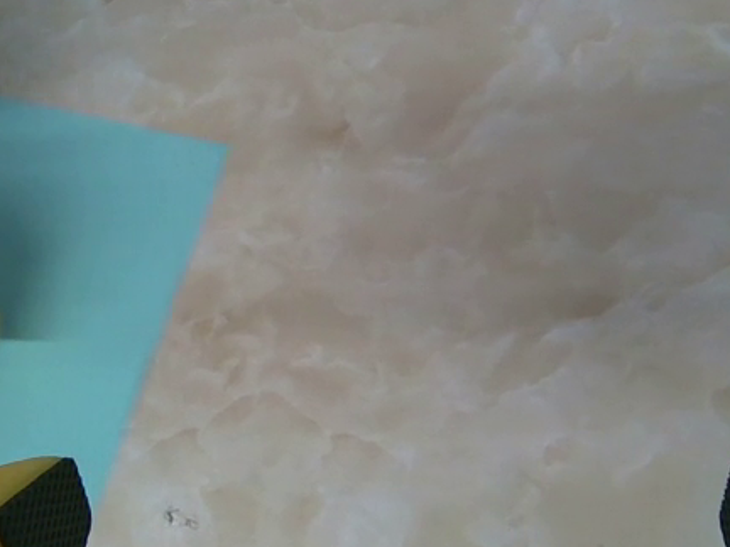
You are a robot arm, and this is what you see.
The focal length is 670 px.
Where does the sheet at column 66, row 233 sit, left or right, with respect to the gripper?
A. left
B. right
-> A. left
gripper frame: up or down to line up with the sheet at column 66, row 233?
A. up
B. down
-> B. down
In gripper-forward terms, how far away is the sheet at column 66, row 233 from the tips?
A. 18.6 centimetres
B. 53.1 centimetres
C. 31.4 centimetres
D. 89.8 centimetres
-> A. 18.6 centimetres
